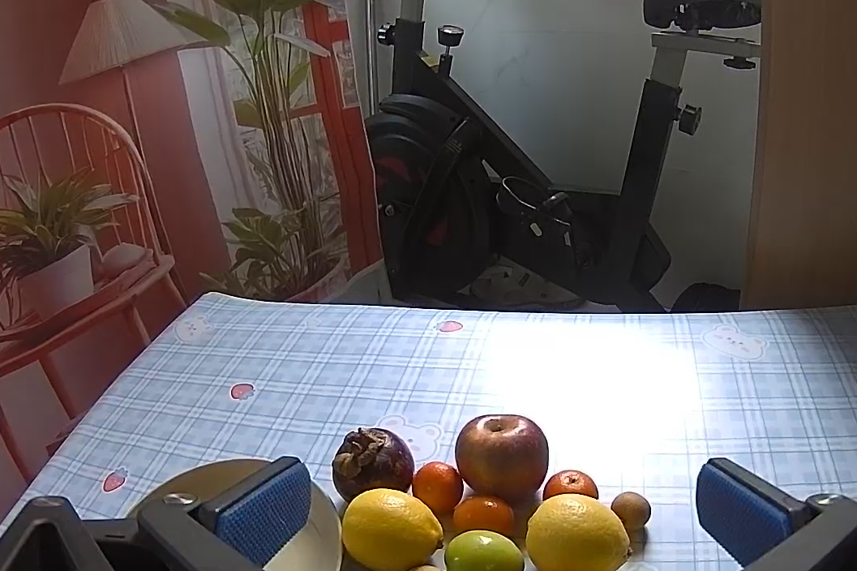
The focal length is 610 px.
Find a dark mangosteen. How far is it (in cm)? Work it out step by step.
Position in the image: (374, 463)
Edges: (332, 469), (412, 455)
Size in the image = sqrt((412 - 332)^2 + (469 - 455)^2) = 81 px
Real size: about 5.6 cm
Depth = focal length * real size / size in the image = 610 * 5.6 / 81 = 42.2 cm
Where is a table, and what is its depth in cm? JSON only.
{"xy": [787, 394], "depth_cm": 49.0}
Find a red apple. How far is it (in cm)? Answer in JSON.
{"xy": [502, 457], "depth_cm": 39.8}
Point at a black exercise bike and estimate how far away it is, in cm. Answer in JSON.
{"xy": [488, 126], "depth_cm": 120.8}
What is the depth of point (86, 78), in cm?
74.7
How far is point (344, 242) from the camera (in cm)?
130.9
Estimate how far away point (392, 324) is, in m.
0.654
